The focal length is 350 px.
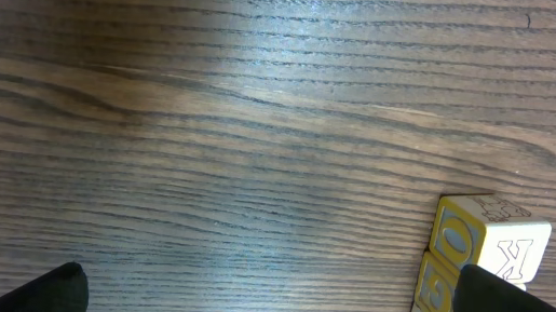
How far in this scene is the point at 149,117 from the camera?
12.8cm

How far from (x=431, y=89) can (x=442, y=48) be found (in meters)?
0.016

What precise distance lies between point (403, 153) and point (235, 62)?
0.266 ft

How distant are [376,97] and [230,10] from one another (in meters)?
0.066

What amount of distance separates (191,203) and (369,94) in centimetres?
8.4

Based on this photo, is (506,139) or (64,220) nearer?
(64,220)

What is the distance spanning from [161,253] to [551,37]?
0.612ft

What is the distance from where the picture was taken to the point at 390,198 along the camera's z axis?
15.9cm

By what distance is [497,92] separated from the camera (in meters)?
0.152

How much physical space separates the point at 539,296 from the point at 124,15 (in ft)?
0.821

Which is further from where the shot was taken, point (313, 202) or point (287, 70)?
point (313, 202)

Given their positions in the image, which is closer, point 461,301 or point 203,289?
point 461,301

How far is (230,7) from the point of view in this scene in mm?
121

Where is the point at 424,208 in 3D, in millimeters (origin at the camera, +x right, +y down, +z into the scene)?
(68, 25, 165)

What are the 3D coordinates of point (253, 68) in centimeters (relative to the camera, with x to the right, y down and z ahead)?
(-0.9, -3.2, 12.9)

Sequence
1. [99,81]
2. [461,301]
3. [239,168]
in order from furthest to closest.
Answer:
[239,168] > [99,81] > [461,301]

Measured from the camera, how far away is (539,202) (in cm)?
17.7

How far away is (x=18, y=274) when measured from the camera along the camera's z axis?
0.450 ft

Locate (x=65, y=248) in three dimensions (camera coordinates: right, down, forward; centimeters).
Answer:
(-8.6, 3.8, 13.7)

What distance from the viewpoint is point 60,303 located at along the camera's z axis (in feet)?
0.262

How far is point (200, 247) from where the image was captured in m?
0.149

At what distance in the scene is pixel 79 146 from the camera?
0.126m

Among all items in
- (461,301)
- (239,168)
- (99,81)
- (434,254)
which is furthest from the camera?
(434,254)
